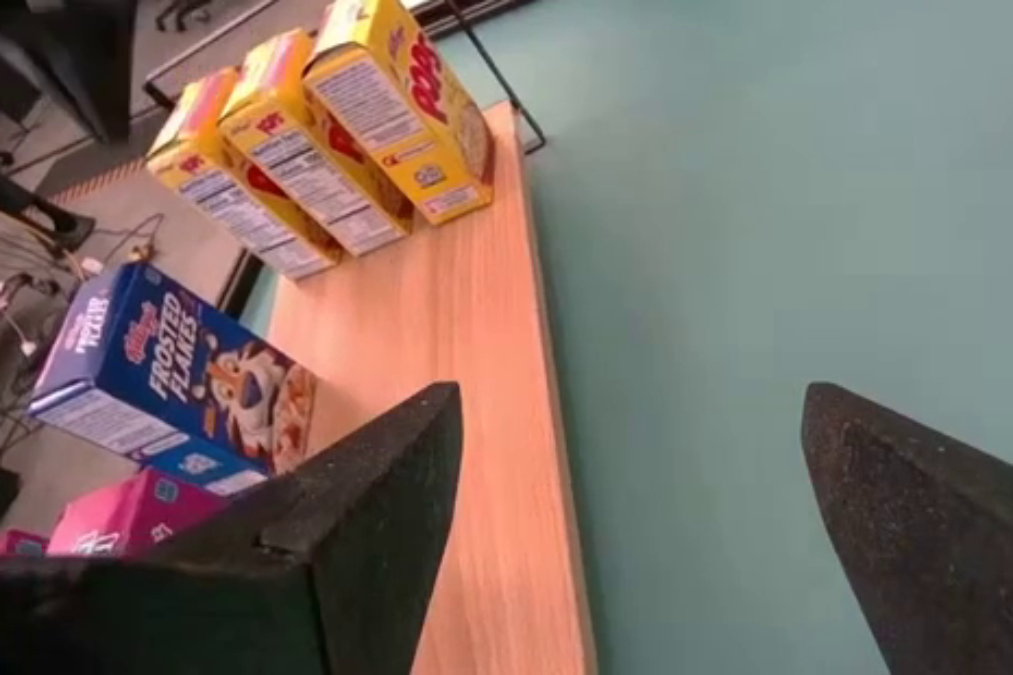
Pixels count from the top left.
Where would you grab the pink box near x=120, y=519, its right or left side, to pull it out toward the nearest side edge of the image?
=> left
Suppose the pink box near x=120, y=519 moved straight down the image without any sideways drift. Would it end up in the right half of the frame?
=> no
